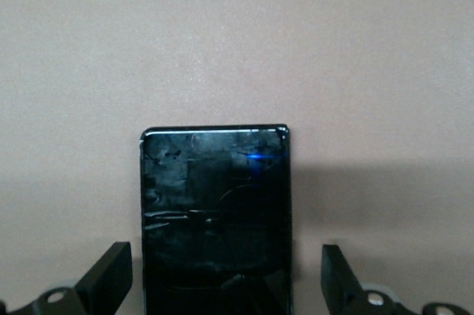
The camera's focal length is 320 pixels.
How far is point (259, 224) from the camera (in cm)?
14.9
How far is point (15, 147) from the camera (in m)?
0.17
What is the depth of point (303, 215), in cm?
16.2
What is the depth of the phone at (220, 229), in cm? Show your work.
Real size: about 6.9 cm
Opposite edges: (141, 231), (290, 228)
Size in the image = sqrt((290 - 141)^2 + (231 - 228)^2) = 149 px
Depth = focal length * real size / size in the image = 320 * 6.9 / 149 = 14.8 cm
